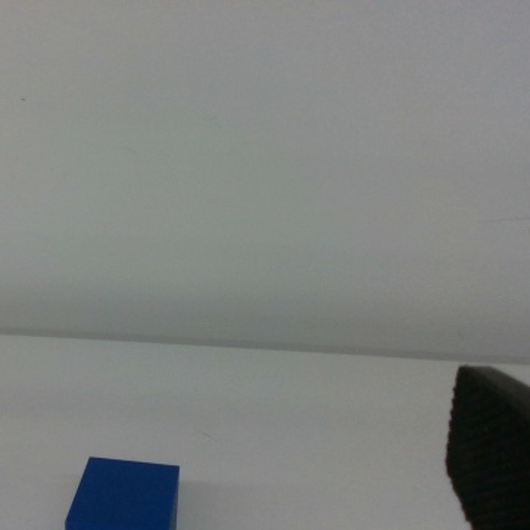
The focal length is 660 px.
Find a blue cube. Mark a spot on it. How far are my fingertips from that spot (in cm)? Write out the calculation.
Where the fingertips would meet: at (219, 447), depth ≈ 11.9 cm
Blue cube: at (127, 490), depth ≈ 38.0 cm
Ahead = object depth - fingertip depth = 38.0 - 11.9 = 26.1 cm
Right of the fingertips ≈ -3.7 cm
Down from the fingertips ≈ 9.5 cm
Straight-line distance = sqrt(ahead^2 + right^2 + down^2) = sqrt(26.1^2 + (-3.7)^2 + 9.5^2) = 28.0 cm
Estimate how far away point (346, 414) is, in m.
0.52
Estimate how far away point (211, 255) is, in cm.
63.0
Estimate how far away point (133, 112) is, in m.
0.58
